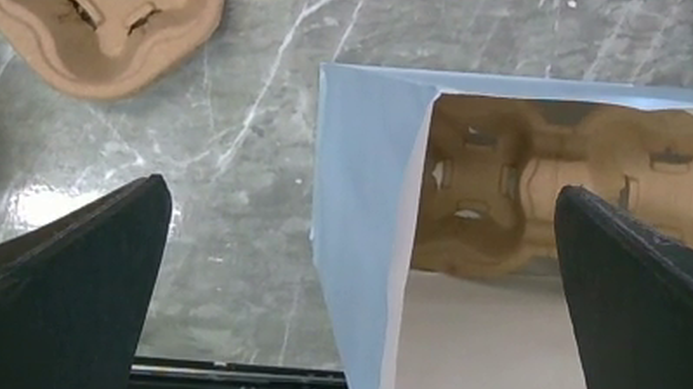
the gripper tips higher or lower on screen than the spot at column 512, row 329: higher
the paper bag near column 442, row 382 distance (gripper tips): 0.119 meters
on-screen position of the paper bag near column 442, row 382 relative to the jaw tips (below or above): below
